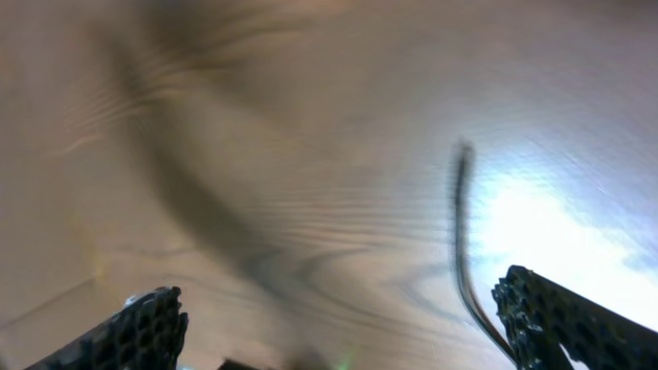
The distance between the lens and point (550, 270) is 21.4 centimetres.
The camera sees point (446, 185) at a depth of 23.1 centimetres.
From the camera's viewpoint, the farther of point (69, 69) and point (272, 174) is point (69, 69).
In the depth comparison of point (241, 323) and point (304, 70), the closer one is point (304, 70).
